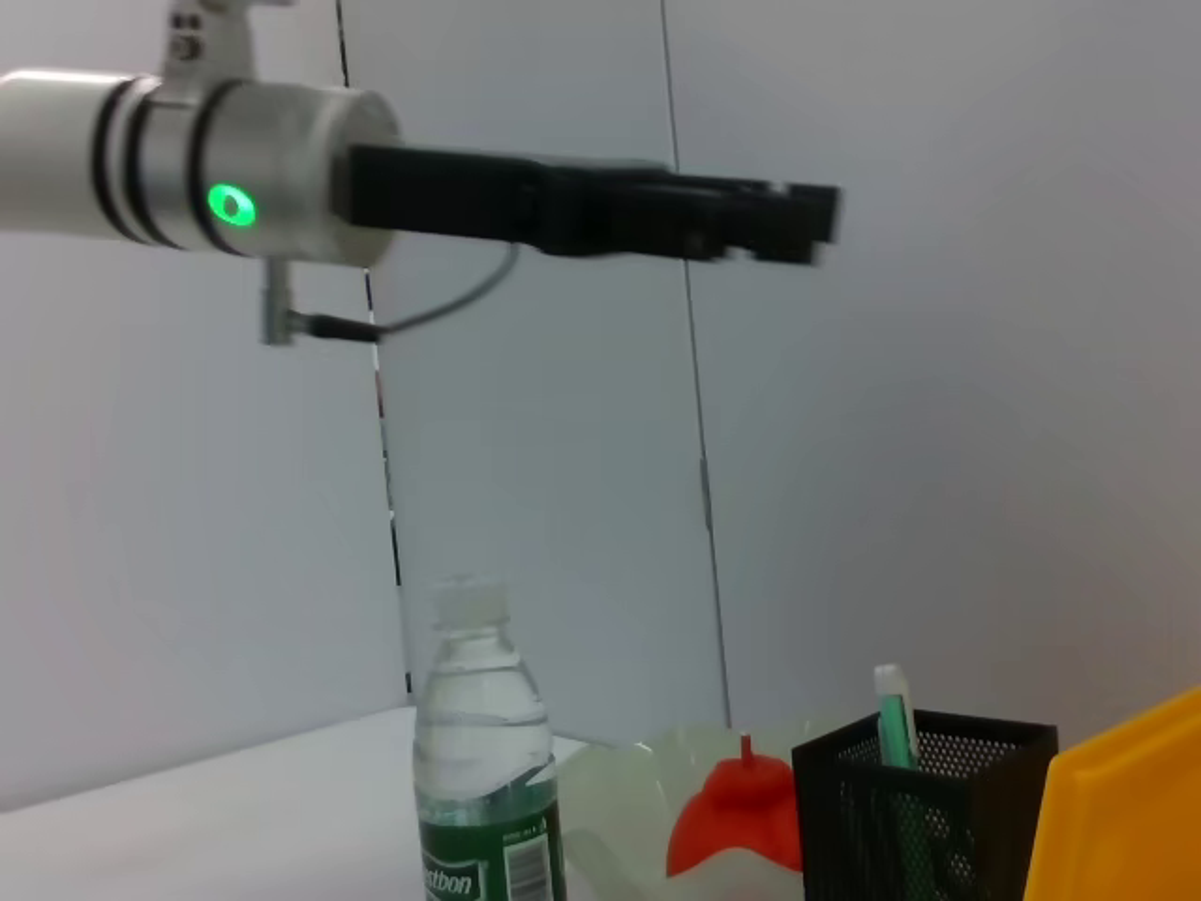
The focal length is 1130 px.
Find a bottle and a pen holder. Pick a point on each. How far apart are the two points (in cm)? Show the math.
Bottle: pixel (485, 787), depth ~ 47.2 cm
Pen holder: pixel (941, 830), depth ~ 39.1 cm
Gap in the image plane ~ 16.5 cm
Depth gap = 47.2 - 39.1 = 8.1 cm
Total distance = sqrt(gap in the image plane**2 + depth gap**2) = sqrt(16.5**2 + 8.1**2) = 18.4 cm
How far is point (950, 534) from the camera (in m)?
0.619
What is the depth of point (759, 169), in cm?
69.3
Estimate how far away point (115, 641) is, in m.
0.903
